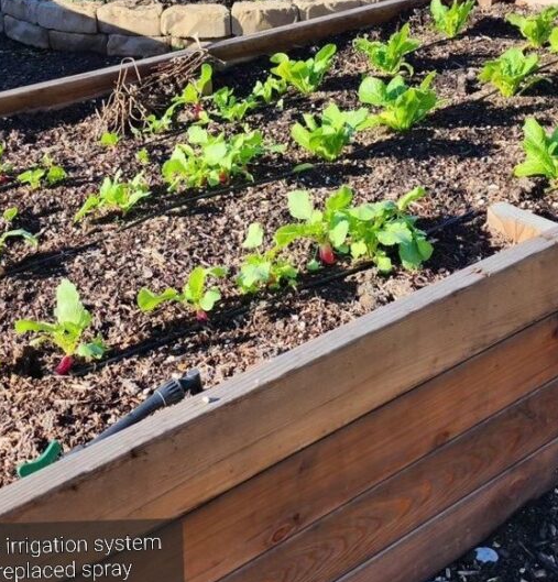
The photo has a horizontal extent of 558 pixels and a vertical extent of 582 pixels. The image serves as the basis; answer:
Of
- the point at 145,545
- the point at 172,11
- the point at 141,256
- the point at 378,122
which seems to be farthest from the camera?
the point at 172,11

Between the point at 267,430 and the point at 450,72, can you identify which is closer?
the point at 267,430

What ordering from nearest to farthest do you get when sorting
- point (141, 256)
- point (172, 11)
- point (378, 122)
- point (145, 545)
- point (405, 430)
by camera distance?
1. point (145, 545)
2. point (405, 430)
3. point (141, 256)
4. point (378, 122)
5. point (172, 11)

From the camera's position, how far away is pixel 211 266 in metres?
2.23

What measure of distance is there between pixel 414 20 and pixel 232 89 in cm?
106

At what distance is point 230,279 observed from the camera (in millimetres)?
2220

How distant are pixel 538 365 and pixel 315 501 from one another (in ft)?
2.26

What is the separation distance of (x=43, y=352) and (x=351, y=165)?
122 cm

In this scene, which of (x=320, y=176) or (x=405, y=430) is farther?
(x=320, y=176)

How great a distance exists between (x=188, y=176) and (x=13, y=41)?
3.34 m

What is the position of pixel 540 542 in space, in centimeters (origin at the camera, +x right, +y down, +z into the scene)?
(66, 63, 234)

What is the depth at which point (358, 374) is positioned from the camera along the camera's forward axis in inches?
68.0

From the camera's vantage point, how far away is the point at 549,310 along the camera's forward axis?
82.3 inches

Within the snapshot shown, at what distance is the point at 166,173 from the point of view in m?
2.57

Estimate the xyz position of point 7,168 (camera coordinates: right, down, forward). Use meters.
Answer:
(-0.83, -0.37, 2.69)

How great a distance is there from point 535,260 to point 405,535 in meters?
0.68

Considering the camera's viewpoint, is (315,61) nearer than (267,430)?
No

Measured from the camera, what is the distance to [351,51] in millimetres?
3619

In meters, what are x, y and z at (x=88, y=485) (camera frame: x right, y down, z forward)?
(-0.29, 0.30, 1.41)

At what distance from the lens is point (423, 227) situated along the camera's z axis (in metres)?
2.40

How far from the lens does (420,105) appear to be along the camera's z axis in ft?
9.41

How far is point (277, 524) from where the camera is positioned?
1.76m

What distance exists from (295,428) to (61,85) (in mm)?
1861
